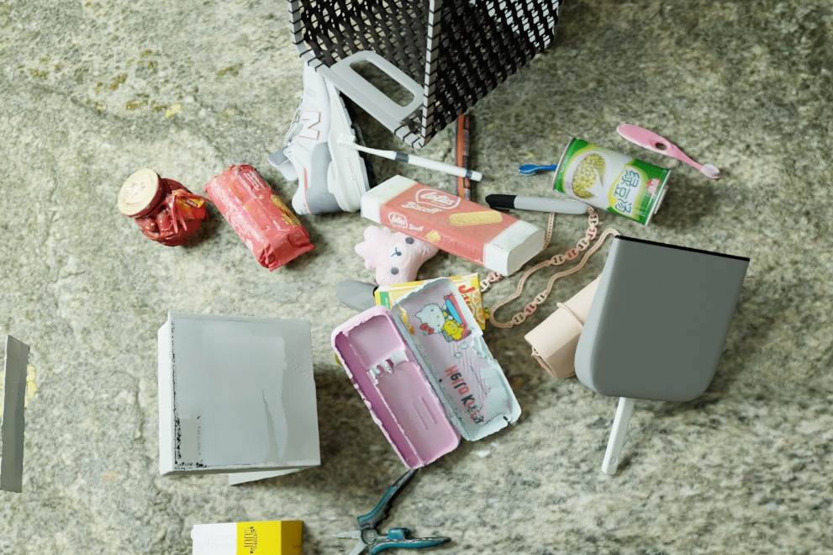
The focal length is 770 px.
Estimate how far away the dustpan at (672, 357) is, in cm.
80.5
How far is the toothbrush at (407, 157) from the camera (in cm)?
96.3
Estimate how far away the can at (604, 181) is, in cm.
88.7
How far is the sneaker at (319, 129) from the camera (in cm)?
102.2
